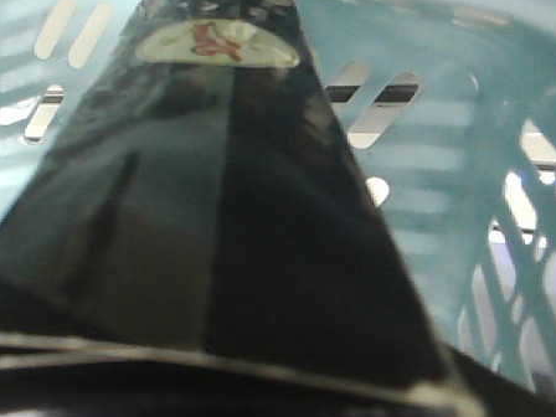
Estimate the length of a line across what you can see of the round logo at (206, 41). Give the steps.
Real size: about 2.9 cm
Opposite edges: (146, 38), (292, 46)
Size in the image = sqrt((292 - 146)^2 + (46 - 38)^2) = 146 px
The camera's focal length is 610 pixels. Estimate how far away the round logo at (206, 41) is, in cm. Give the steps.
Distance = focal length * real size / size in the image = 610 * 2.9 / 146 = 12.1 cm
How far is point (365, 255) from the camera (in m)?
0.068
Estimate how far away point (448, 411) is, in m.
0.063
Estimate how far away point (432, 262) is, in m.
0.225
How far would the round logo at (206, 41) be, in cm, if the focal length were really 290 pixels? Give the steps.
Distance = focal length * real size / size in the image = 290 * 2.9 / 146 = 5.8 cm
